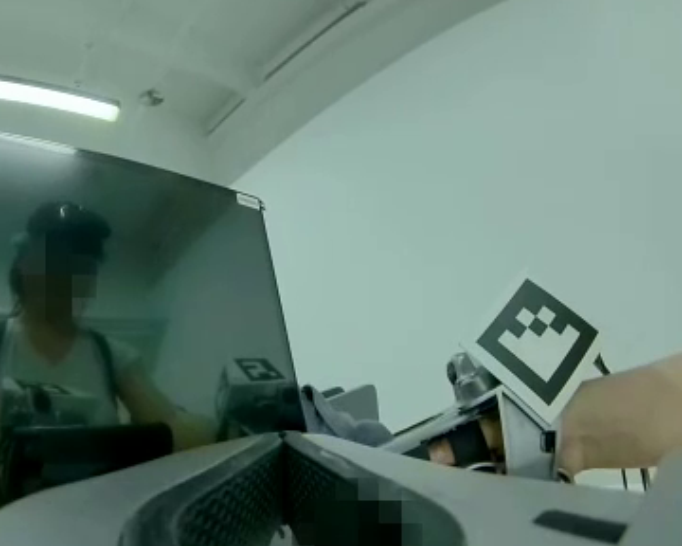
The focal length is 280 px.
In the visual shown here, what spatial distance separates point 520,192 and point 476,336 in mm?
1246

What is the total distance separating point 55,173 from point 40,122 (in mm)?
3279

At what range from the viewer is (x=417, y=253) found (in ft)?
4.543

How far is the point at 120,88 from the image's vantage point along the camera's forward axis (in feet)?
6.791

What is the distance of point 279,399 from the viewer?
16.8 centimetres

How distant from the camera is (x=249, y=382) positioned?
15.4 centimetres

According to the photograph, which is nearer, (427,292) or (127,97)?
(427,292)

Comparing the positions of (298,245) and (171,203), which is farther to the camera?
(298,245)

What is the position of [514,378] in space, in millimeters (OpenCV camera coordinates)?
(94, 54, 141)

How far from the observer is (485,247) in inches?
47.46

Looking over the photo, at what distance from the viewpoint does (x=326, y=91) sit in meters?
2.120

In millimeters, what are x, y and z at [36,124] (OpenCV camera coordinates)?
(-2682, -1491, 1559)

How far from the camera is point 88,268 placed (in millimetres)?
103

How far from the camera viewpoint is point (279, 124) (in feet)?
7.963

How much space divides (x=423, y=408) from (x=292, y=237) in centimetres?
128.7

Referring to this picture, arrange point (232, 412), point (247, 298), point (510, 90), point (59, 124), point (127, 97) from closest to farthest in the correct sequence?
point (232, 412)
point (247, 298)
point (510, 90)
point (59, 124)
point (127, 97)

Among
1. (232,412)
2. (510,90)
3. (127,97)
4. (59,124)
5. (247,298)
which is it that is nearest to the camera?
(232,412)

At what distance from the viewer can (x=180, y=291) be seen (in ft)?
0.466

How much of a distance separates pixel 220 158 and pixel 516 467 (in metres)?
3.507

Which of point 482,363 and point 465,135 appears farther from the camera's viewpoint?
point 465,135

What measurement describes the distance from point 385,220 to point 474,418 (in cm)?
140.5

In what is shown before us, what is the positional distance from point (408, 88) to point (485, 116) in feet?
1.562

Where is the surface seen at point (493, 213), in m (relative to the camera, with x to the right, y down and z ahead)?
(0.655, -0.256, 1.196)
